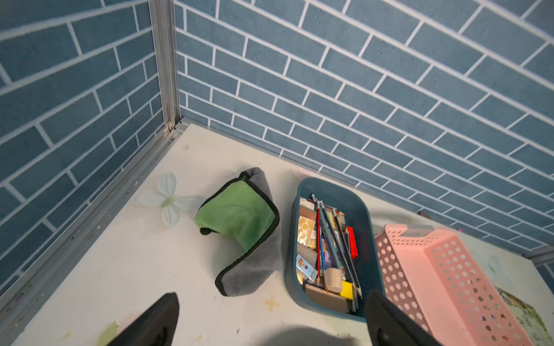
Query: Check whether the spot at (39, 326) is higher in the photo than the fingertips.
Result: no
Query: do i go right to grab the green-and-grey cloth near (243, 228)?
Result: no
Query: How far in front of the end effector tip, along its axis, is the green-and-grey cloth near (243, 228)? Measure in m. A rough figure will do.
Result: about 0.21 m
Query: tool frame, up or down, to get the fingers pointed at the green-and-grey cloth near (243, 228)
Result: down
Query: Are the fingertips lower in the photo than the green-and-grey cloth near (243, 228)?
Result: yes
